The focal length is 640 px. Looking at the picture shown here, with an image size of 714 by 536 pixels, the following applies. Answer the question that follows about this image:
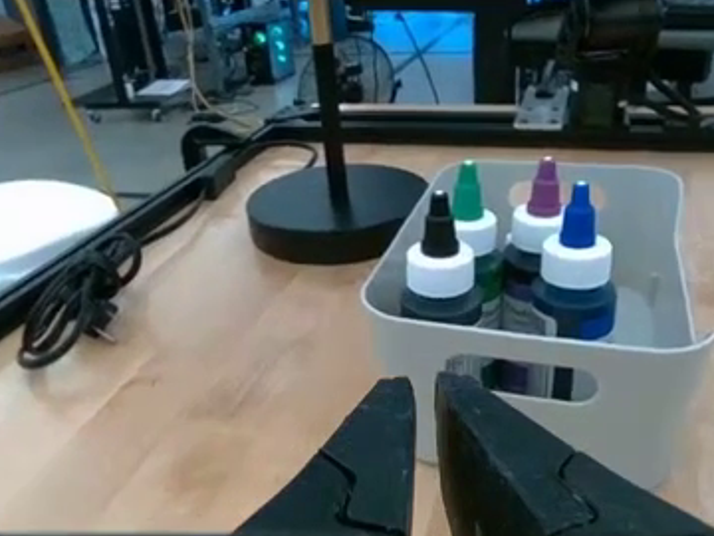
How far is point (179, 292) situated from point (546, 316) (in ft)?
0.933

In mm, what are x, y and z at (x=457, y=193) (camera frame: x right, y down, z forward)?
(44, -33, 285)

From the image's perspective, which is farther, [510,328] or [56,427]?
[56,427]

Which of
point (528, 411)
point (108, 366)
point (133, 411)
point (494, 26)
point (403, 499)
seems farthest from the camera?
point (494, 26)

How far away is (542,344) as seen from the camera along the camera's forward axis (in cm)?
22.9

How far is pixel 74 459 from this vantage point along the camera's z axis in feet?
1.032

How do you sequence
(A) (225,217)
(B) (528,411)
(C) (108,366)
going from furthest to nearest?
(A) (225,217), (C) (108,366), (B) (528,411)

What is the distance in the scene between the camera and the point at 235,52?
4452 millimetres

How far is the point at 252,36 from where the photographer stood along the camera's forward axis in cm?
447.4

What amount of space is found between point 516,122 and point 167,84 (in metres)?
3.925

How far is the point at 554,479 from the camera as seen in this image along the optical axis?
2.67 inches

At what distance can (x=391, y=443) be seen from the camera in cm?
7.8

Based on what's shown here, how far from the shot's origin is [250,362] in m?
0.377

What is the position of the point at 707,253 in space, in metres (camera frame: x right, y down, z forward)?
(0.248, -0.010, 0.452)

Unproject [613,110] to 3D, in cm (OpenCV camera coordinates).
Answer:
(26.3, -16.2, 65.9)

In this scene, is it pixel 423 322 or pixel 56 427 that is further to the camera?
pixel 56 427

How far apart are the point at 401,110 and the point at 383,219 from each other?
0.346 m

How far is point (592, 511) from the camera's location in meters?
0.061

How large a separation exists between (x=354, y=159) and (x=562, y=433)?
1.613 feet

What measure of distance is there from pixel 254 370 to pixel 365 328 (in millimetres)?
74

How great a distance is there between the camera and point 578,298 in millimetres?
255

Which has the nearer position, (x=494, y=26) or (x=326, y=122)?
(x=326, y=122)

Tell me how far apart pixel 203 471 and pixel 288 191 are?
0.973ft
